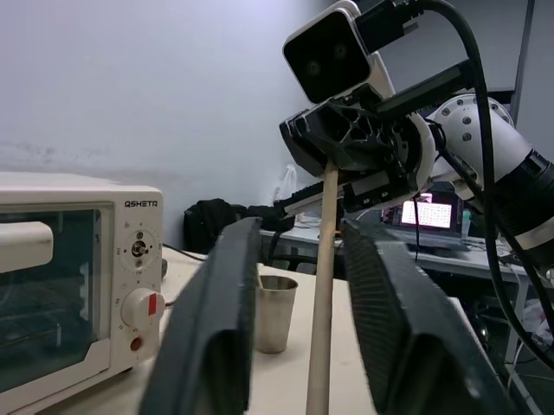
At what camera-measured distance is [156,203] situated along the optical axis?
35.4cm

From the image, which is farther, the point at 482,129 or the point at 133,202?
the point at 133,202

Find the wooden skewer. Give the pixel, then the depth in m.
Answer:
(323, 286), 0.103 m

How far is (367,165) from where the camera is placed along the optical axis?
0.177m

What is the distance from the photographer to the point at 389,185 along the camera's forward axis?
200mm

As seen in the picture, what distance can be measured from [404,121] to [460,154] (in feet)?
0.285

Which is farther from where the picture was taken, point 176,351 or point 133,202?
point 133,202

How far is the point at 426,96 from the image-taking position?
0.543ft

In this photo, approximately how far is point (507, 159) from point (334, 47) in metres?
0.172

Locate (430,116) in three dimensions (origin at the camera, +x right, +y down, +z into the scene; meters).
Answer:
(0.133, -0.076, 0.277)

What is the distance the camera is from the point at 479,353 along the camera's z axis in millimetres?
58

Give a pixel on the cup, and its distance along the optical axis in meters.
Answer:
(274, 312), 0.437 meters

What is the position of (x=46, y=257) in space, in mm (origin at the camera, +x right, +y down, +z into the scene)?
(-163, 36, 247)

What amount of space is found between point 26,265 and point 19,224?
0.098 feet

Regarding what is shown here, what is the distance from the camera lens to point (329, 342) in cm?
9.4

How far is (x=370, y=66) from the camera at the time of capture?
0.195 metres

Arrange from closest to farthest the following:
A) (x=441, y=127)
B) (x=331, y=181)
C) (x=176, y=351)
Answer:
(x=176, y=351) → (x=331, y=181) → (x=441, y=127)

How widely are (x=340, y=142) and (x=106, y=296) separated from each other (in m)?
0.278

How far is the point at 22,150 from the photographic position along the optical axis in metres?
0.705
